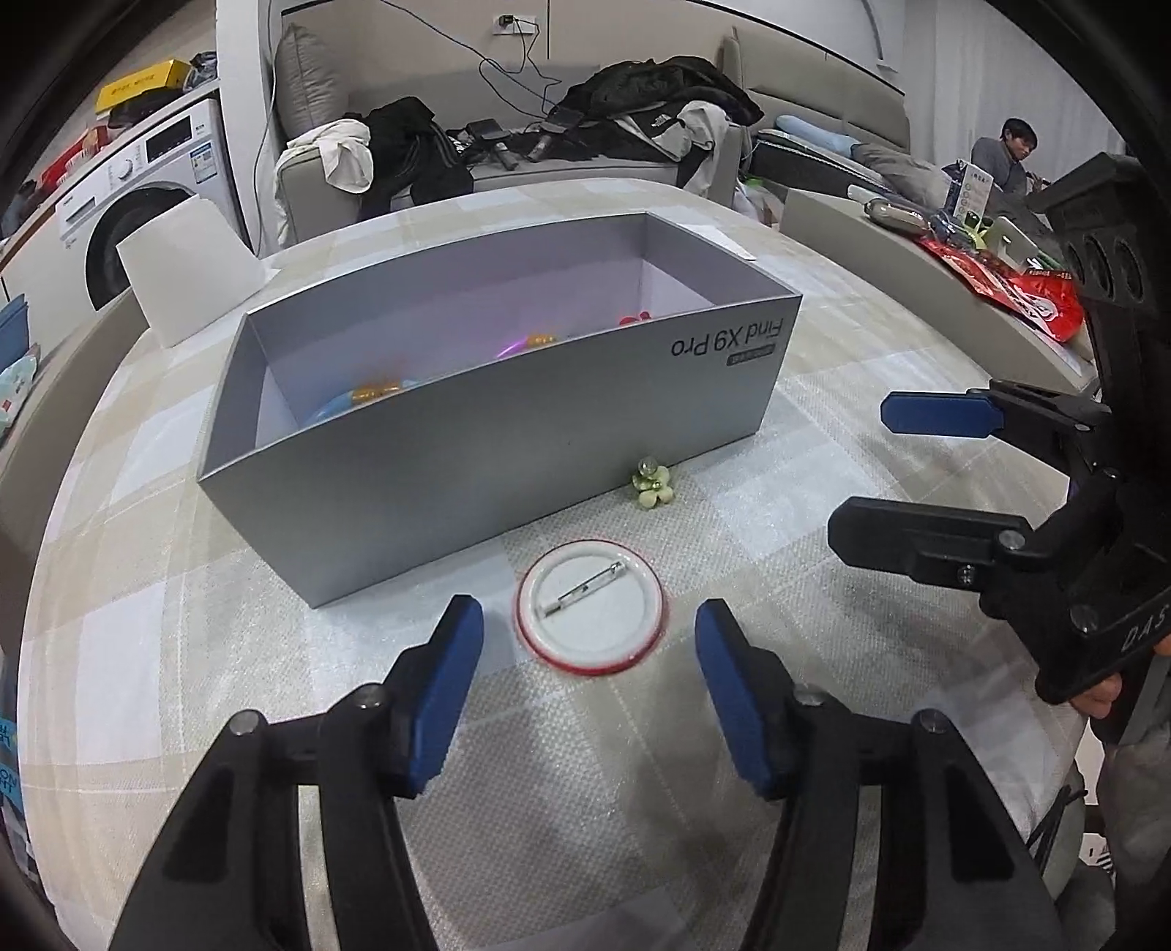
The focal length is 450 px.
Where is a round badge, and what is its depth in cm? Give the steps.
Position in the image: (591, 613)
Opposite edges: (516, 607), (666, 607)
Size in pixels = 666 - 516 = 150 px
True size: about 4.3 cm
Distance from the camera = focal length * true size / size in pixels = 450 * 4.3 / 150 = 12.9 cm
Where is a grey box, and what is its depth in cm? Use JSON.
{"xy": [498, 447], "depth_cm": 11.4}
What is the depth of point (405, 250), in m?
0.316
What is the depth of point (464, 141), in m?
0.963
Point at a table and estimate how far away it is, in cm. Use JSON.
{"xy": [842, 476], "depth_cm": 16.3}
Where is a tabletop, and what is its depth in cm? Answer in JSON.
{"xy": [732, 805], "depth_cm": 9.1}
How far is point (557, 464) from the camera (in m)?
0.130
